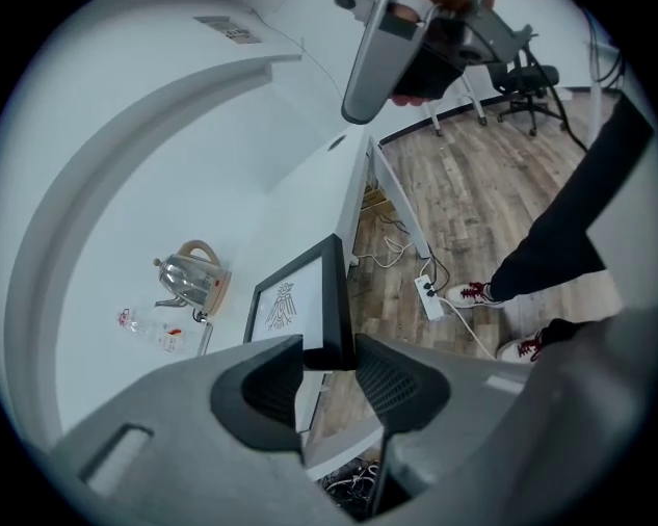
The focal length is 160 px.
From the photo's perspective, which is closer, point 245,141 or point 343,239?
point 343,239

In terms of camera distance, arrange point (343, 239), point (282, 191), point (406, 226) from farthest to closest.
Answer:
point (406, 226), point (282, 191), point (343, 239)

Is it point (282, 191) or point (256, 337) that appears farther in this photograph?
point (282, 191)

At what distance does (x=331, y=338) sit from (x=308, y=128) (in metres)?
1.498

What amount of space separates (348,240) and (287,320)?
118 mm

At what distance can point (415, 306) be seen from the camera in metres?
0.735

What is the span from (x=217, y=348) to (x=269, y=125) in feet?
3.949

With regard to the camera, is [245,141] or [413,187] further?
[413,187]

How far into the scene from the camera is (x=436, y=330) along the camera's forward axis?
612 millimetres

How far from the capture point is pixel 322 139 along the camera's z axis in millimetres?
1150

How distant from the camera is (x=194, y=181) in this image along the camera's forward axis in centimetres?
50.0

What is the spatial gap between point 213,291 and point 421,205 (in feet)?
4.132

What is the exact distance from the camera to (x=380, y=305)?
2.831 ft

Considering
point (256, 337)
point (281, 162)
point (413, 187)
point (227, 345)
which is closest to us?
point (256, 337)

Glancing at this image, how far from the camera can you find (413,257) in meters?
0.868

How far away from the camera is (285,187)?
1.665 feet

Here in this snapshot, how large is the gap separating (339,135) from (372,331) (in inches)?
35.48

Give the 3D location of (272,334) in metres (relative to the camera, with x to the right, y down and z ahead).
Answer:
(-0.053, 0.068, 0.137)

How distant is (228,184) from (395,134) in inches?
80.65

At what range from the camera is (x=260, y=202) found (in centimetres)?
72.4

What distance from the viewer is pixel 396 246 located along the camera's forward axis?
3.200ft

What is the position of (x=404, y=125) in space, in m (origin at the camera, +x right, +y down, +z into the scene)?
(0.927, -1.696, 1.432)

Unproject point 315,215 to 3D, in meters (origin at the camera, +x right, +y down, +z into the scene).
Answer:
(-0.020, -0.070, 0.226)
